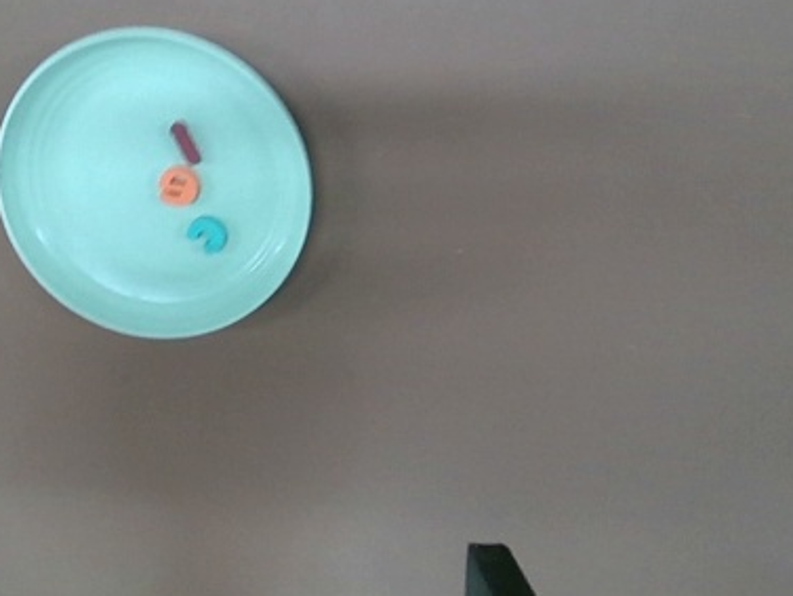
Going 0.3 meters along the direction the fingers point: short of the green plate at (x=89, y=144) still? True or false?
true
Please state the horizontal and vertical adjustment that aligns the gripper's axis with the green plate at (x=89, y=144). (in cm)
11.0 centimeters left, then 10.0 centimeters up
